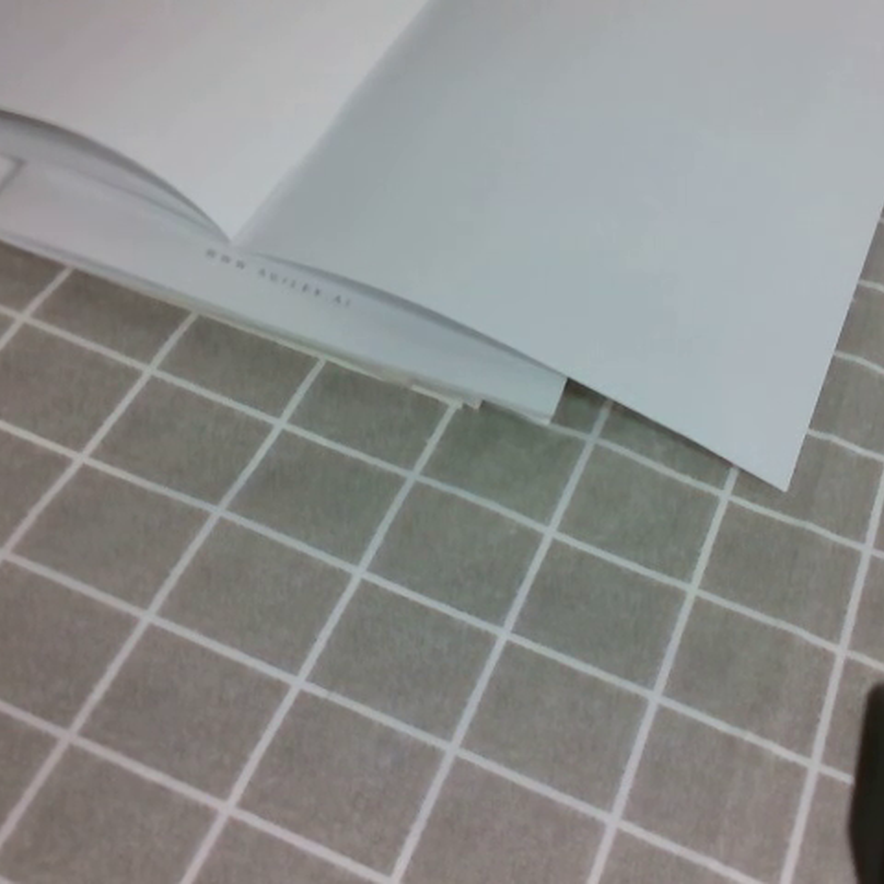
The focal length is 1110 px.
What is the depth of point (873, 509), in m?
0.377
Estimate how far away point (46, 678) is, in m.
0.315
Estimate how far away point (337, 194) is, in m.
0.403
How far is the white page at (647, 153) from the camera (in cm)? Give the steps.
Real size ~ 20.3 cm
Edges: (401, 42), (864, 252)
Size in the image = sqrt((864 - 401)**2 + (252 - 42)**2) = 508 px
Depth = focal length * real size / size in the image = 1110 * 20.3 / 508 = 44.4 cm
